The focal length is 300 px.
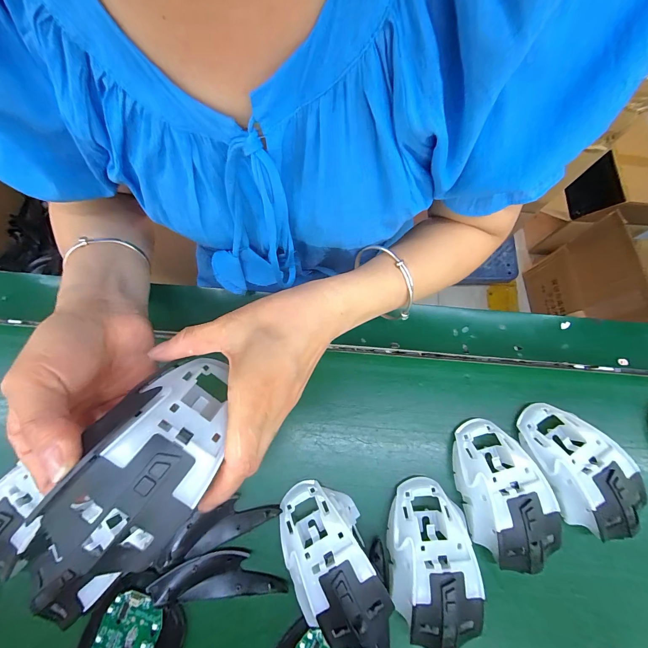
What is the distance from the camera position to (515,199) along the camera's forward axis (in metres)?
0.23

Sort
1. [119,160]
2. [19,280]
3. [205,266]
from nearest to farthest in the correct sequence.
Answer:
[119,160] → [19,280] → [205,266]

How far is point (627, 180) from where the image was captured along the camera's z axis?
37.51 inches

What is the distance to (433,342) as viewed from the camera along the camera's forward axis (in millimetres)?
301

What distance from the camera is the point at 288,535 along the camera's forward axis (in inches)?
9.52

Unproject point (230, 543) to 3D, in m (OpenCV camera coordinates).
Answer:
(-0.078, 0.182, 0.250)

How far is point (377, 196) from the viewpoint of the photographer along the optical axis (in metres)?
0.20

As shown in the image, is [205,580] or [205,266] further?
[205,266]

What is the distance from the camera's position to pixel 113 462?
0.477 ft

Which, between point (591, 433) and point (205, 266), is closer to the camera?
point (591, 433)

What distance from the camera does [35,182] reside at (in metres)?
0.22

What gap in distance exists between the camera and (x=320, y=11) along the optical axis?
13.2 centimetres

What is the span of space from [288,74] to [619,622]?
0.46 meters

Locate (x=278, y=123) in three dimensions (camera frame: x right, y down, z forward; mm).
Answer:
(-25, -111, 166)

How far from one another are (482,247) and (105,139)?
29.4cm

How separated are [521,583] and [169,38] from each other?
0.44 meters

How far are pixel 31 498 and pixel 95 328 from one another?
0.16 meters

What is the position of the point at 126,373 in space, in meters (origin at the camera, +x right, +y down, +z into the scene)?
(-0.133, 0.033, 0.202)

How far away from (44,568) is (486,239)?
442 millimetres

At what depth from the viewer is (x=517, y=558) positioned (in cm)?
24.4

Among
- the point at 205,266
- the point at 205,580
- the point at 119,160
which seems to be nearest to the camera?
the point at 119,160

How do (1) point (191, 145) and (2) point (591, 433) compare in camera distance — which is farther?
(2) point (591, 433)

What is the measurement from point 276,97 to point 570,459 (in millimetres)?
337
